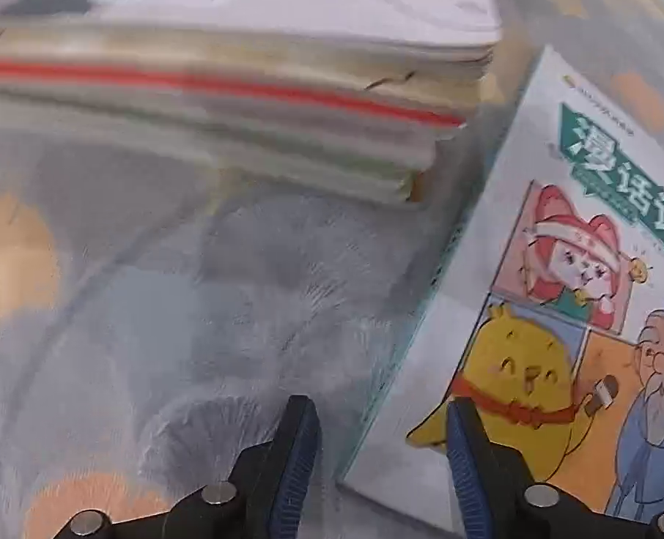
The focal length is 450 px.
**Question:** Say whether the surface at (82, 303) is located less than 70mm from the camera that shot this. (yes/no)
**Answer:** No.

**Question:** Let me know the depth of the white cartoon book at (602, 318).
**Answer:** 159mm.

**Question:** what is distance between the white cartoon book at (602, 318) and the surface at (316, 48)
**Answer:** 147mm.

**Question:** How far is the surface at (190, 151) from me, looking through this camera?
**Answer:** 142mm.

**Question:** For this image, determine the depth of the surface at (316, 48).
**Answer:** 104mm.

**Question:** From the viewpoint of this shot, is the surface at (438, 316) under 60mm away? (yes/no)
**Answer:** No.

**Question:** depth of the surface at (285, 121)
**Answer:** 127mm.

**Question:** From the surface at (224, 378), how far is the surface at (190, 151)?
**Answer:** 74mm.

